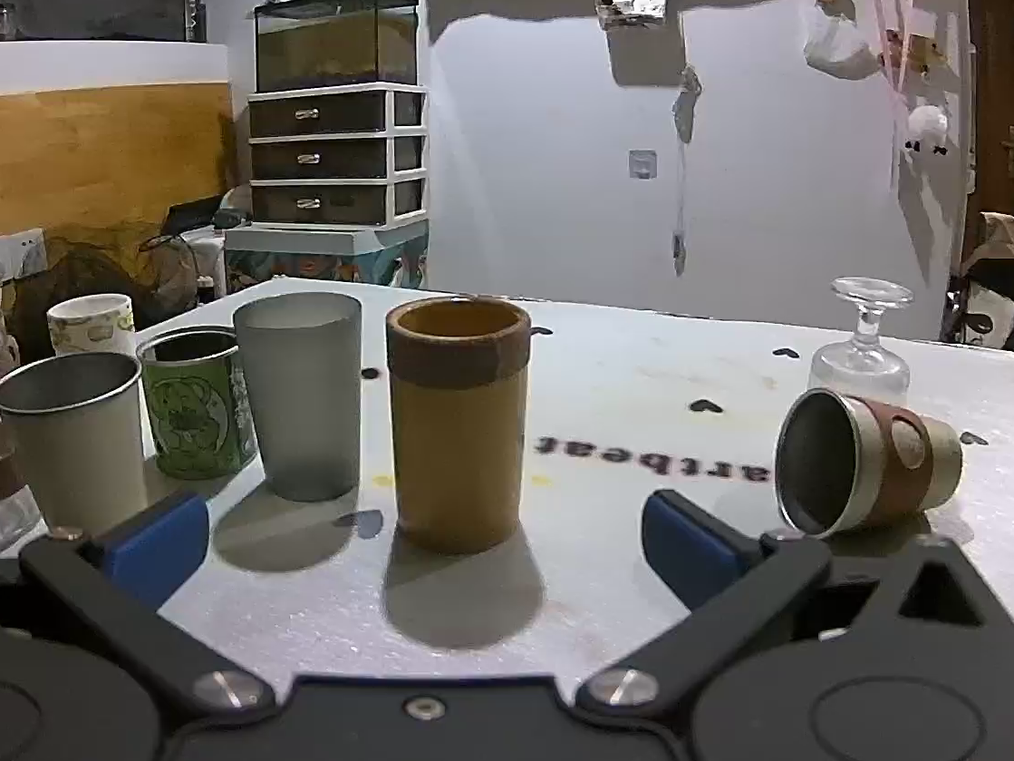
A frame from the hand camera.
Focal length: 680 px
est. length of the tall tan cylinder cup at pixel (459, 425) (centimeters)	14
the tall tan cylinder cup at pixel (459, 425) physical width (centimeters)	7
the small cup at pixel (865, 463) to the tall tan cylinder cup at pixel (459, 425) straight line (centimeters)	20
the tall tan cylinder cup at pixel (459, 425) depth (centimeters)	31
